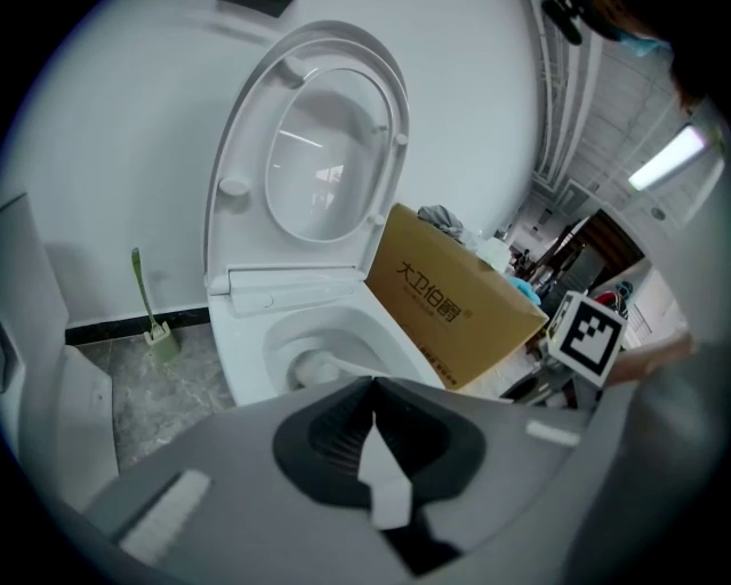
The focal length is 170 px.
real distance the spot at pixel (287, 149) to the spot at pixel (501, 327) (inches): 31.3
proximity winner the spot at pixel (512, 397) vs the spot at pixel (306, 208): spot at pixel (512, 397)
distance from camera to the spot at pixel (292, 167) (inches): 10.5
